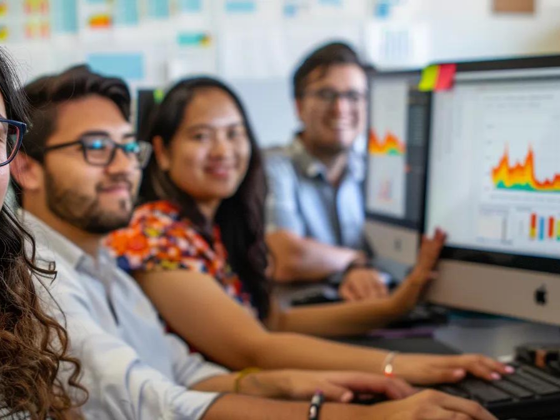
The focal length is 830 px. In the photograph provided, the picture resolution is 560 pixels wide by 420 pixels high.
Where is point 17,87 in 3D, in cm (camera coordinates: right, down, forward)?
(-31, -15, 97)

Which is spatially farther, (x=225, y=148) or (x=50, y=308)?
(x=225, y=148)

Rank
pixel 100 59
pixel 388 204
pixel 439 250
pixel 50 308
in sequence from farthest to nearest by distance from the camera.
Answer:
pixel 100 59 > pixel 388 204 > pixel 439 250 > pixel 50 308

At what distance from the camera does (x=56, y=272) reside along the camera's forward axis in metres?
1.06

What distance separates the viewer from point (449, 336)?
1676mm

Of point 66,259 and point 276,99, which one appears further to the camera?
point 276,99

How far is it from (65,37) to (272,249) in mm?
1331

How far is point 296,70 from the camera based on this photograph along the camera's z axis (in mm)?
2601

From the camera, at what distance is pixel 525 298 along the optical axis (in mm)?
1453

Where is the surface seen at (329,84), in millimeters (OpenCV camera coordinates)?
(147, -378, 2507)

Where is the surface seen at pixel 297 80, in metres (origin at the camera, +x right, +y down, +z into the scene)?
(0.05, -0.40, 2.59)

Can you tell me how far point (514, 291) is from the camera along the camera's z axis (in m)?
1.47

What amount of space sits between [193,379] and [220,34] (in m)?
2.03

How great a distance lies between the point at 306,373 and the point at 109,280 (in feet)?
1.21

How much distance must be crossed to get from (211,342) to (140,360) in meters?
0.30

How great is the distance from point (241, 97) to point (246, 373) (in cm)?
202

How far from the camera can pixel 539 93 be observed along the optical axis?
143cm

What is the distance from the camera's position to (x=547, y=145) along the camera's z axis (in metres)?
1.41

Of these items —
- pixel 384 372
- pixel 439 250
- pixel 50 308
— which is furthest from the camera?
pixel 439 250

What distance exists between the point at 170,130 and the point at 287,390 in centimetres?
67

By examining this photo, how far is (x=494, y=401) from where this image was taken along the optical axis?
1161 mm

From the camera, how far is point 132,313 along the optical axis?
1399 millimetres

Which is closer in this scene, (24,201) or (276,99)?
(24,201)
